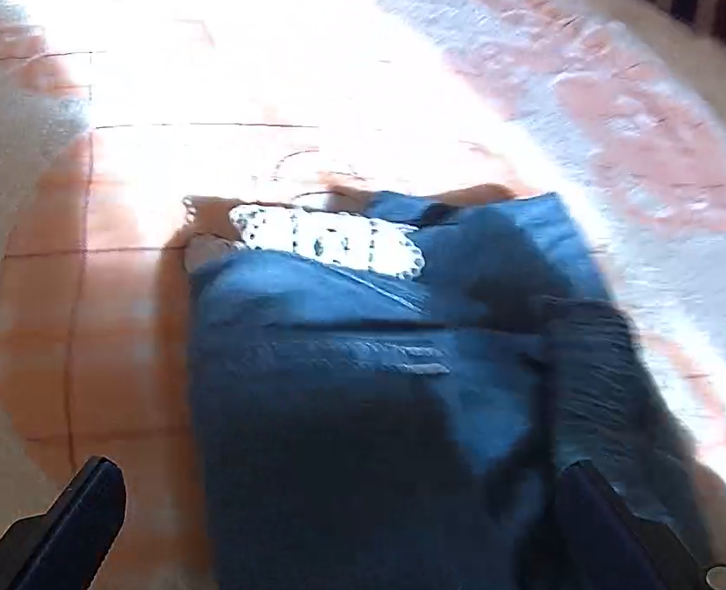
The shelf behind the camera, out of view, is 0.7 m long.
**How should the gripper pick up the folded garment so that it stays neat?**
Grip all the layers together and lift slowly

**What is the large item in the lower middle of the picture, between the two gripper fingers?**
A folded denim garment

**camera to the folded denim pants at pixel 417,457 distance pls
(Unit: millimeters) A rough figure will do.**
135 millimetres

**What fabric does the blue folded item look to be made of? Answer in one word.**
Denim

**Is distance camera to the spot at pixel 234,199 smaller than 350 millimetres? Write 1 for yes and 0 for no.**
1

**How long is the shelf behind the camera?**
0.7 m

